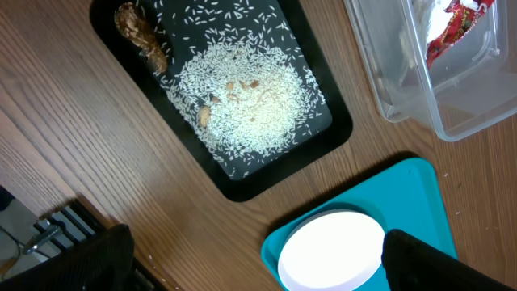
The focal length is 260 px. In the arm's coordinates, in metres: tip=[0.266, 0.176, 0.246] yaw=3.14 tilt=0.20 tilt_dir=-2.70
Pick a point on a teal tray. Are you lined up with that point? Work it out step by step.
Teal tray: pixel (397, 196)
Going straight down, the gripper lands at: (223, 101)
Offset right in the image ≈ 0.278 m
Offset up in the image ≈ -0.168 m
Image right, in the arm's axes = (cos(yaw), sin(yaw)) = (cos(3.14), sin(3.14)) = (-1.000, 0.002)
Image up, in the arm's axes = (-sin(yaw), cos(yaw)) = (-0.002, -1.000)
Move = offset right · image right + offset up · image up = 0.278 · (-1.000, 0.002) + (-0.168) · (-0.002, -1.000) = (-0.278, 0.169) m
Target = tip + move = (0.266, 0.176) + (-0.278, 0.169) = (-0.012, 0.345) m
Distance to move = √((-0.278)² + 0.169²) = 0.325 m
Lined up (within 0.02 m)? 0.325 ≥ 0.02, so no
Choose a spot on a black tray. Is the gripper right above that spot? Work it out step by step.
Black tray: pixel (239, 190)
Going straight down, the gripper lands at: (223, 101)
Offset right in the image ≈ 0.016 m
Offset up in the image ≈ -0.123 m
Image right, in the arm's axes = (cos(yaw), sin(yaw)) = (cos(3.14), sin(3.14)) = (-1.000, 0.002)
Image up, in the arm's axes = (-sin(yaw), cos(yaw)) = (-0.002, -1.000)
Move = offset right · image right + offset up · image up = 0.016 · (-1.000, 0.002) + (-0.123) · (-0.002, -1.000) = (-0.016, 0.123) m
Target = tip + move = (0.266, 0.176) + (-0.016, 0.123) = (0.250, 0.299) m
Distance to move = √((-0.016)² + 0.123²) = 0.124 m
Lined up (within 0.02 m)? 0.124 ≥ 0.02, so no
